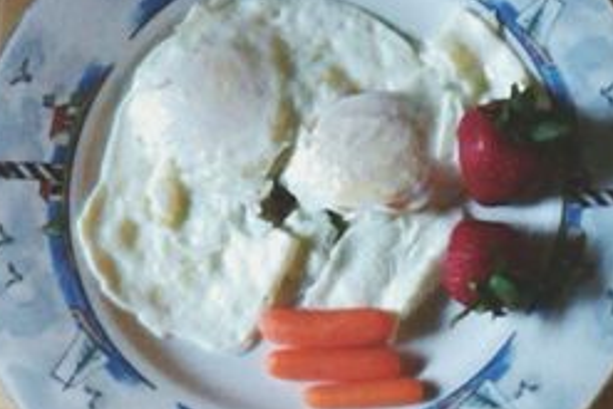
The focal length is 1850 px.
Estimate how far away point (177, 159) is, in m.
0.632
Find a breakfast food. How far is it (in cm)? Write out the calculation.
Position in the image: (286, 162)
Opposite edges: (93, 266), (505, 43)
Span in the image = sqrt((505 - 93)^2 + (266 - 43)^2) = 468 px
Real span ≈ 16.0 cm
Depth = focal length * real span / span in the image = 1850 * 16.0 / 468 = 63.2 cm
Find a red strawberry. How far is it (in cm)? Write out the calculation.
Position in the image: (510, 145)
Opposite edges: (470, 194), (549, 102)
Span in the image = sqrt((549 - 470)^2 + (194 - 102)^2) = 121 px
Real span ≈ 4.0 cm
Depth = focal length * real span / span in the image = 1850 * 4.0 / 121 = 61.2 cm
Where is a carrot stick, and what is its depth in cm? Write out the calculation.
Position in the image: (328, 325)
Opposite edges: (259, 325), (395, 328)
Span in the image = sqrt((395 - 259)^2 + (328 - 325)^2) = 136 px
Real span ≈ 4.6 cm
Depth = focal length * real span / span in the image = 1850 * 4.6 / 136 = 62.6 cm
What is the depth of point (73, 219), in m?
0.629
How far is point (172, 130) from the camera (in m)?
0.630
